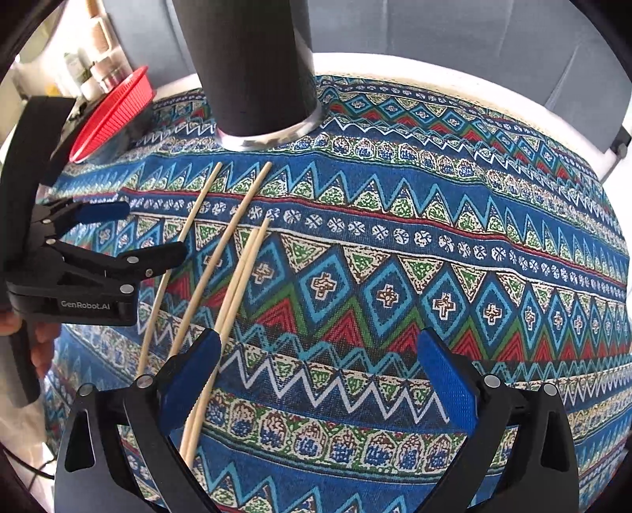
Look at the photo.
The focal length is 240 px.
- Depth reading at the surface at 258,77, in cm? Number only.
= 14.2
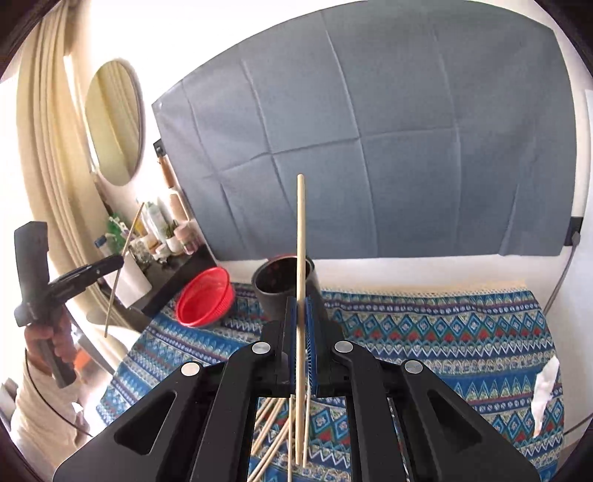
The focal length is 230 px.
- Depth reading at the surface at 452,304, in cm? Number only.
= 37.4
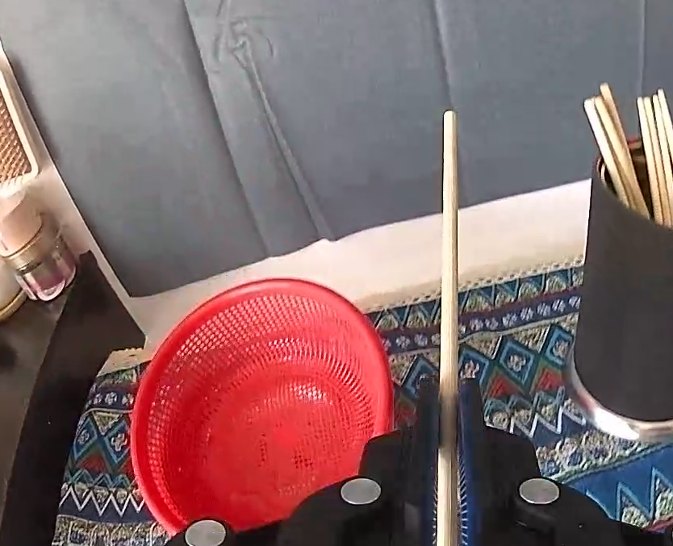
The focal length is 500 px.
- Depth reading at the surface at 313,351, in cm? Number only.
= 35.3
